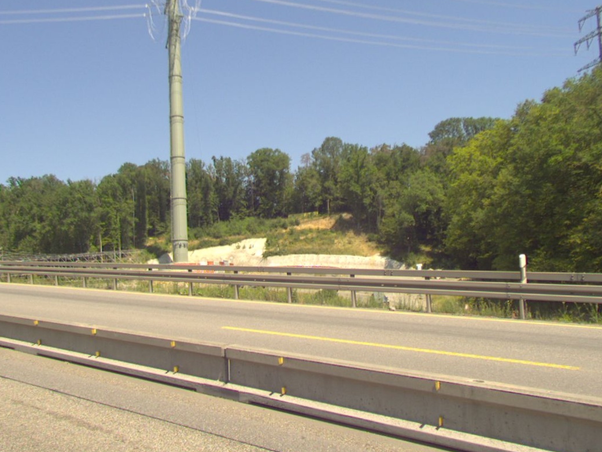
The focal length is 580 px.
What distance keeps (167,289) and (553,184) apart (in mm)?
48411

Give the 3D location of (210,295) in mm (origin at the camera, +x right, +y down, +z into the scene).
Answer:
(-2891, 2138, 18063)

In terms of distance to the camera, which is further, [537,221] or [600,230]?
[537,221]

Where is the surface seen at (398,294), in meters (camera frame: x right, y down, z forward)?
(2.25, 1.56, 13.59)

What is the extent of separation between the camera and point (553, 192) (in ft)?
187

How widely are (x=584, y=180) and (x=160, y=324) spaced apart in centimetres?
5429

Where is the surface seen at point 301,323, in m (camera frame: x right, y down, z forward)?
(-0.02, 1.84, 11.20)

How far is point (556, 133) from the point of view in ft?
186

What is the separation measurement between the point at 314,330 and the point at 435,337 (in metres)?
2.09

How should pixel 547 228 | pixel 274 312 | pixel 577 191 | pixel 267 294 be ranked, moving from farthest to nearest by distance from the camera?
pixel 577 191, pixel 547 228, pixel 267 294, pixel 274 312

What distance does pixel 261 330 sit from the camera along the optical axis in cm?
1025

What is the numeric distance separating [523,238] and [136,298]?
5012cm

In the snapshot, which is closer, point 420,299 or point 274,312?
point 274,312

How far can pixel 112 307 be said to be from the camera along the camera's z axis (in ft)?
47.0

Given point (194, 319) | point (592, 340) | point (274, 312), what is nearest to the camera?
point (592, 340)

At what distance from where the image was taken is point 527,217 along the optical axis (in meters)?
59.4

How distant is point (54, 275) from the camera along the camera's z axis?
72.4 feet

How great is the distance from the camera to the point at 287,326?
35.2 ft

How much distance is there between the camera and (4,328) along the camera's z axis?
8554 mm

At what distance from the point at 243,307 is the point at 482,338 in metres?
6.49

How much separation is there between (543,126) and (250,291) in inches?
1913

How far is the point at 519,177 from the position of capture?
59678mm

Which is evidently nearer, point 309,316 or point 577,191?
point 309,316
